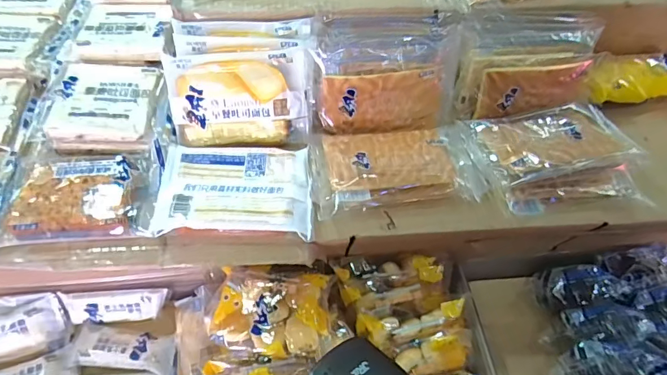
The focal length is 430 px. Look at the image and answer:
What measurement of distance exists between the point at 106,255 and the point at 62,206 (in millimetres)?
62

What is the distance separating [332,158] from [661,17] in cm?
44.8

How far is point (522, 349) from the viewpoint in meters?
0.534

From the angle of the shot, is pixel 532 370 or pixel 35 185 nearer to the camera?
pixel 35 185

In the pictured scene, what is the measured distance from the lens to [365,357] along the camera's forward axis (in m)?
0.290

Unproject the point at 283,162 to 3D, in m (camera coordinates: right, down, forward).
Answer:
(-0.050, -0.025, 0.434)

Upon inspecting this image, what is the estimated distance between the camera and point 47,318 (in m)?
0.497

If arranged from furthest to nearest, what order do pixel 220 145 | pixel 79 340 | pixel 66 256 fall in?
pixel 79 340
pixel 220 145
pixel 66 256

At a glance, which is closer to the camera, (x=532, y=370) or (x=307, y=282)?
(x=307, y=282)

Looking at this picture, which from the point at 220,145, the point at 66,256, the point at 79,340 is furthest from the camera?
the point at 79,340

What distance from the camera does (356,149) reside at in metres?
0.453

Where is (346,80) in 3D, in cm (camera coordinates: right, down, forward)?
(1.3, -11.1, 45.1)

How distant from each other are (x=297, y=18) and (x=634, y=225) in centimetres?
41.5

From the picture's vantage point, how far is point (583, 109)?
0.500m

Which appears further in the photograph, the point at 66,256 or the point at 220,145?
the point at 220,145

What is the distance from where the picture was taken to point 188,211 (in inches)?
15.72

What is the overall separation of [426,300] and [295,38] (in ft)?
1.051

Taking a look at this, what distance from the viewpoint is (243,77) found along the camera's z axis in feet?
1.452

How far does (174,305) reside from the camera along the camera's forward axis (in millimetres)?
540

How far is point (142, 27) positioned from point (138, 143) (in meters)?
0.159

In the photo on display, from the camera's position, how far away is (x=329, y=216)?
1.401 ft

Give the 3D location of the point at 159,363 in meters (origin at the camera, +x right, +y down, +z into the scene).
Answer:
(-0.195, 0.197, 0.488)

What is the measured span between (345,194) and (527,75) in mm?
240
